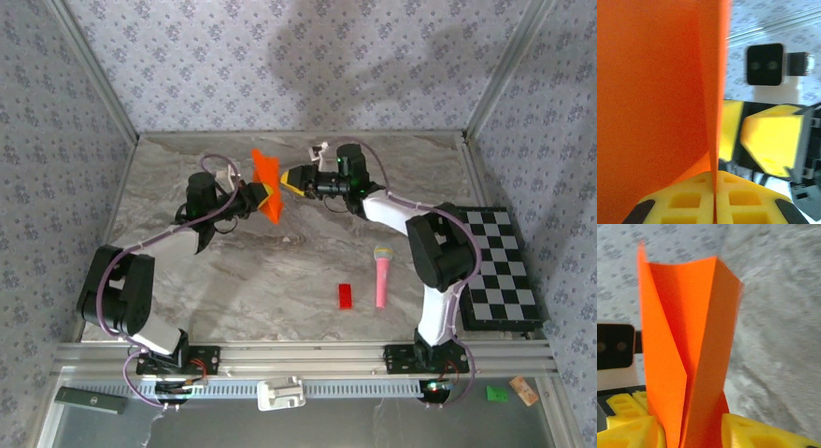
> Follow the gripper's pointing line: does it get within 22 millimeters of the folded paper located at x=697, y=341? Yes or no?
no
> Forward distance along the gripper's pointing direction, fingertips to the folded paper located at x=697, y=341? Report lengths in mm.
17
